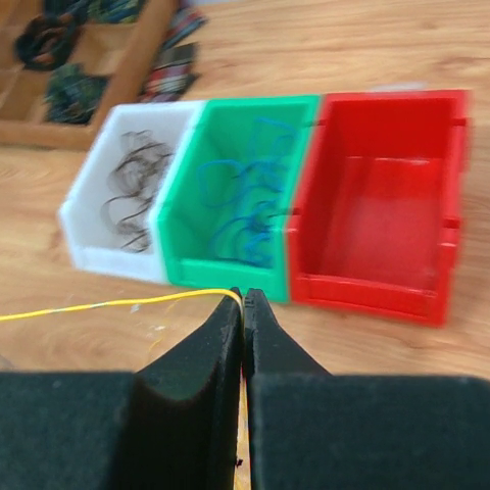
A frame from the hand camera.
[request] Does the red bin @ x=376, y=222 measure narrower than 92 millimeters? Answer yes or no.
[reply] no
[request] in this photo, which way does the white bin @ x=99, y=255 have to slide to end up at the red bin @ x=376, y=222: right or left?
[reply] right
